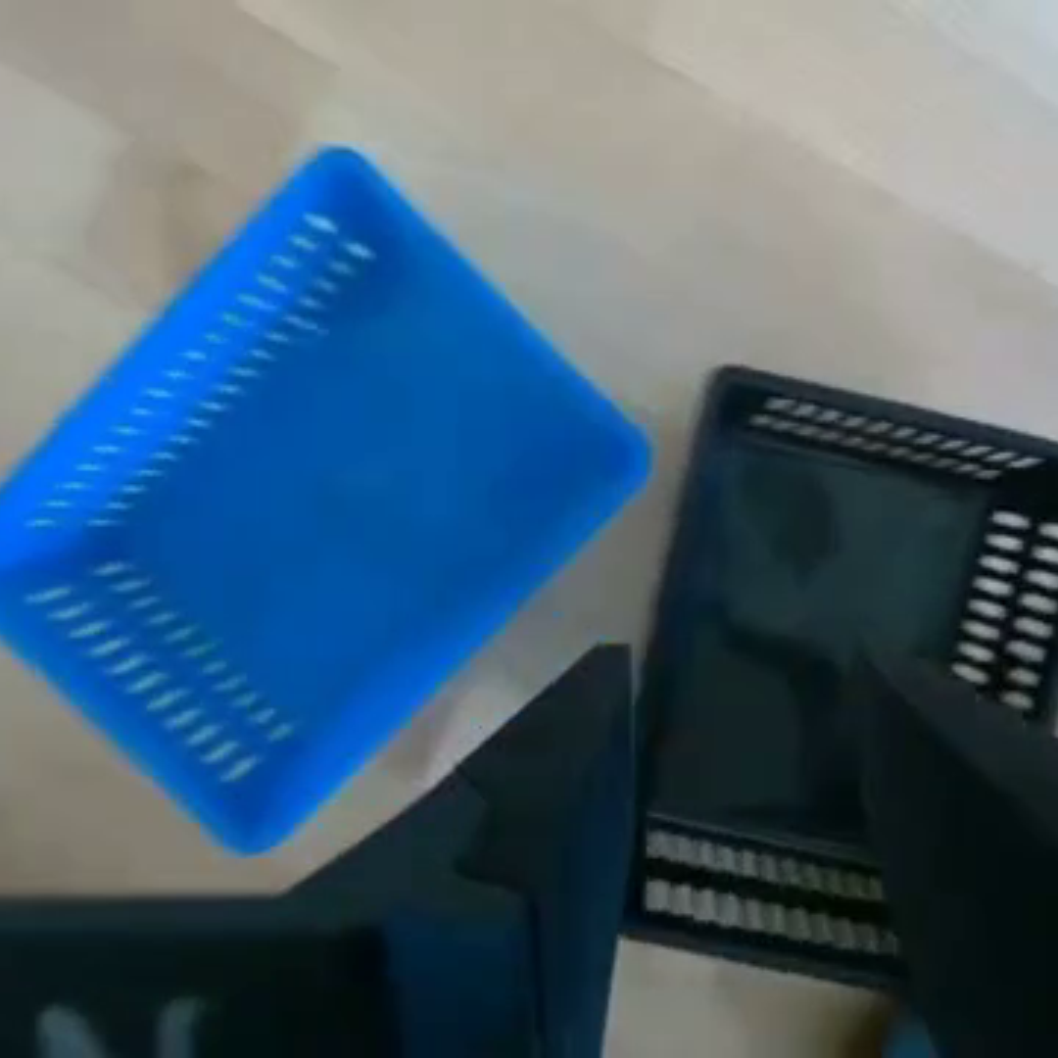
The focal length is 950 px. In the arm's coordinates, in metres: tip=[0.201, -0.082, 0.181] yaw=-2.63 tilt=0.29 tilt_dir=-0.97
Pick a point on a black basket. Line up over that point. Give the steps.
Black basket: pixel (891, 527)
Spot straight below the gripper: (698, 552)
Gap right in the image ≈ 0.062 m
Gap up in the image ≈ 0.006 m
Image right, in the arm's axes = (cos(yaw), sin(yaw)) = (cos(-2.63), sin(-2.63)) = (-0.872, -0.490)
Image up, in the arm's axes = (-sin(yaw), cos(yaw)) = (0.490, -0.872)
Move = gap right × image right + gap up × image up = 0.062 × (-0.872, -0.490) + 0.006 × (0.490, -0.872) = (-0.051, -0.036) m
Goal = tip + move = (0.201, -0.082) + (-0.051, -0.036) = (0.150, -0.118) m
Distance to move = √((-0.051)² + (-0.036)²) = 0.062 m
Lined up before moving (within 0.02 m)? 0.062 ≥ 0.02, so no
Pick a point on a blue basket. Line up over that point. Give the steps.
Blue basket: pixel (342, 459)
Spot straight below the gripper: (698, 552)
Gap right in the image ≈ -0.109 m
Gap up in the image ≈ 0.028 m
Image right, in the arm's axes = (cos(yaw), sin(yaw)) = (cos(-2.63), sin(-2.63)) = (-0.872, -0.490)
Image up, in the arm's axes = (-sin(yaw), cos(yaw)) = (0.490, -0.872)
Move = gap right × image right + gap up × image up = -0.109 × (-0.872, -0.490) + 0.028 × (0.490, -0.872) = (0.109, 0.029) m
Goal = tip + move = (0.201, -0.082) + (0.109, 0.029) = (0.310, -0.053) m
Distance to move = √(0.109² + 0.029²) = 0.113 m
Lined up before moving (within 0.02 m)? 0.113 ≥ 0.02, so no
